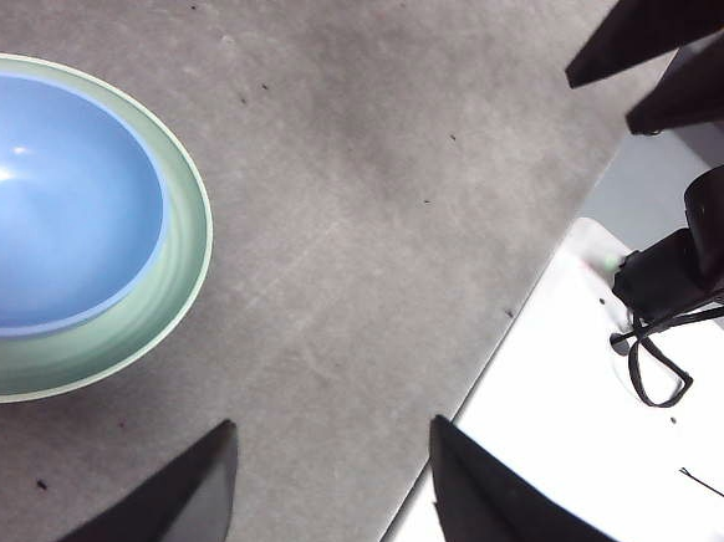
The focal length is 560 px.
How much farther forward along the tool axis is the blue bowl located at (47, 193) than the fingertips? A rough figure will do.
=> 18 centimetres.
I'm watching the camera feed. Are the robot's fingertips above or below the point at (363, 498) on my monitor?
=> Above.
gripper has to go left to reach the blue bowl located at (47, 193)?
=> Yep
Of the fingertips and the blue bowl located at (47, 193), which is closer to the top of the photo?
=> The blue bowl located at (47, 193).
